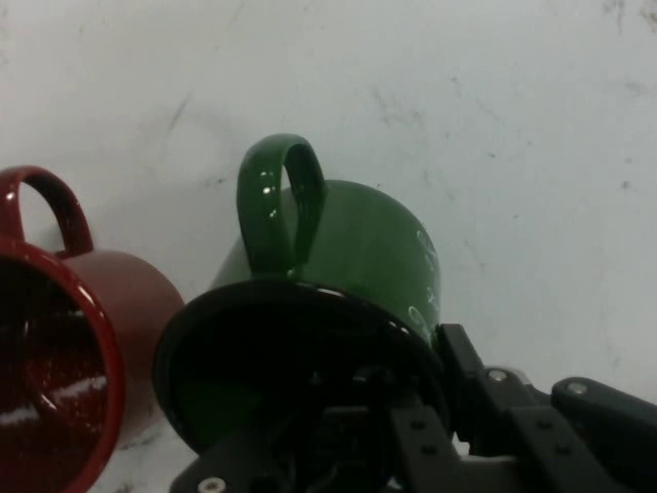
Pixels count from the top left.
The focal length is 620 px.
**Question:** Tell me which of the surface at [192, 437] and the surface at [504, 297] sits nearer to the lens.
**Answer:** The surface at [192, 437].

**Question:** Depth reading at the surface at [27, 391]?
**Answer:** 29 cm.

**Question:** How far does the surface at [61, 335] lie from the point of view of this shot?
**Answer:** 30 cm.

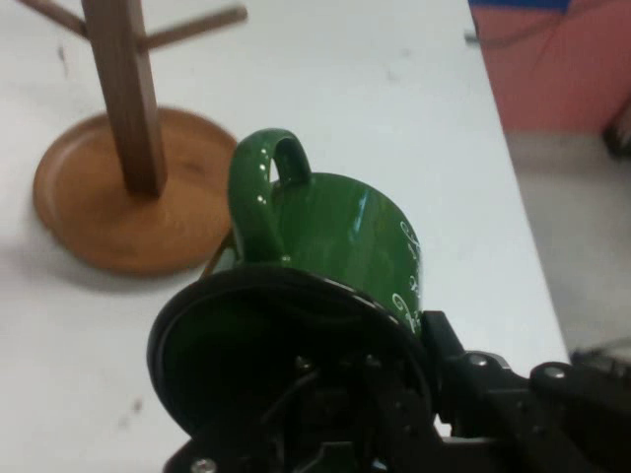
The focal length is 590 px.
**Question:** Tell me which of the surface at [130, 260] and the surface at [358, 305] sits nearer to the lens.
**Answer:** The surface at [358, 305].

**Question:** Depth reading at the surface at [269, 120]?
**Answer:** 50 cm.

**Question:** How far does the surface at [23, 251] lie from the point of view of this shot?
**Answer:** 40 cm.

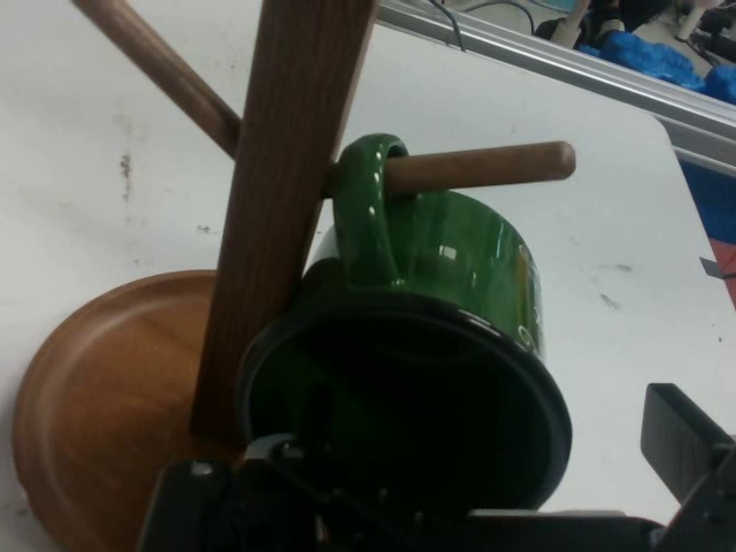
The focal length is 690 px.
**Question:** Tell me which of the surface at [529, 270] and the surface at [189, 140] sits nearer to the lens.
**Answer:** The surface at [529, 270].

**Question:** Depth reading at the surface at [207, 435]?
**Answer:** 27 cm.

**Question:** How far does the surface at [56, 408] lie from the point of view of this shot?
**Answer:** 26 cm.

